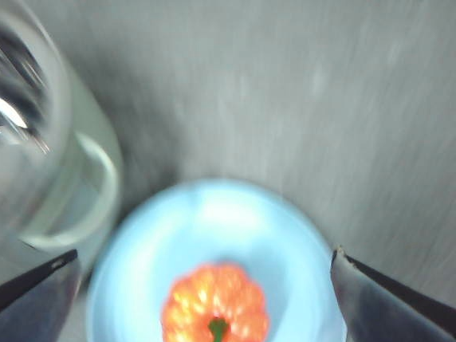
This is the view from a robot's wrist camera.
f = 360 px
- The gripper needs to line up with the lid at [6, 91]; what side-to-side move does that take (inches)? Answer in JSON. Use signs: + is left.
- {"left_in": 7}
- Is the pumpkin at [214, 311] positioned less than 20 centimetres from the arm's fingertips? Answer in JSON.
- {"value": true}
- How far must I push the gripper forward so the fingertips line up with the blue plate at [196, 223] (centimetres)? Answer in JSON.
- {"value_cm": 18}
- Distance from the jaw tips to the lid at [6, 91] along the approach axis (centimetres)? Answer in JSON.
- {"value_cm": 22}
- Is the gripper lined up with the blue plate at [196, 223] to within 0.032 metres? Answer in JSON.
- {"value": false}
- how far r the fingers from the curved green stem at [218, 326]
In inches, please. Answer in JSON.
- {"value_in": 5}
